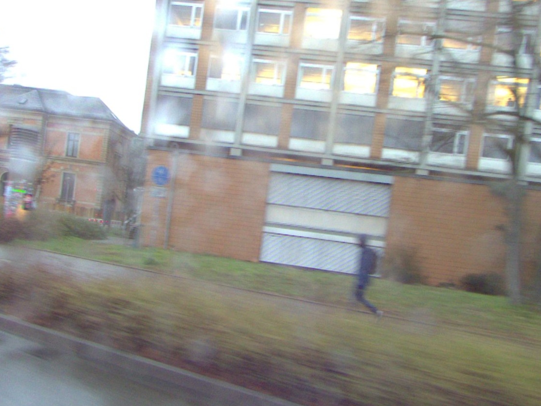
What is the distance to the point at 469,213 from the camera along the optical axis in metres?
22.1

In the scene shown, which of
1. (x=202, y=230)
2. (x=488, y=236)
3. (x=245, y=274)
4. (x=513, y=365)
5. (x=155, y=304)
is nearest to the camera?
(x=513, y=365)

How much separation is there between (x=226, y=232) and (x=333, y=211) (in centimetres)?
531

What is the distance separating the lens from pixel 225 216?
933 inches

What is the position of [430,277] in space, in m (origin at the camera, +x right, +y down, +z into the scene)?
(7.36, 3.31, 22.09)

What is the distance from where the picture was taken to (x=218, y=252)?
23.6 metres

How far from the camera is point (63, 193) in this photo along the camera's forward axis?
164 feet

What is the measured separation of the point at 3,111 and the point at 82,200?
12.1 metres

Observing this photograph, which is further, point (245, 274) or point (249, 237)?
point (249, 237)

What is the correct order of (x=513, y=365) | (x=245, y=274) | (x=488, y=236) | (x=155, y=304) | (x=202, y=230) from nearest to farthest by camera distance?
(x=513, y=365), (x=155, y=304), (x=245, y=274), (x=488, y=236), (x=202, y=230)

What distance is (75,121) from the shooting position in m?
50.1

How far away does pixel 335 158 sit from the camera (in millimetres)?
35518

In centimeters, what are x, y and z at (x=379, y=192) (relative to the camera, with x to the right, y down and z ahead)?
(512, -45, 2294)

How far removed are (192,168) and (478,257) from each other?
14104mm

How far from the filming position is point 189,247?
23.8 m

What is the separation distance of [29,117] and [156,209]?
33.3 m

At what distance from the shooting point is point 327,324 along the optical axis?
5027 mm

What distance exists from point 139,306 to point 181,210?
18.5 meters

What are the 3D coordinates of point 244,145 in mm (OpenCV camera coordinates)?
(-1937, -4033, 36104)

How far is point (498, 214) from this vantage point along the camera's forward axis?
22.0m

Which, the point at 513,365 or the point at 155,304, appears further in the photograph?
the point at 155,304

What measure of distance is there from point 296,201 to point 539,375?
63.8 ft

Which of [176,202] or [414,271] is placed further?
[176,202]
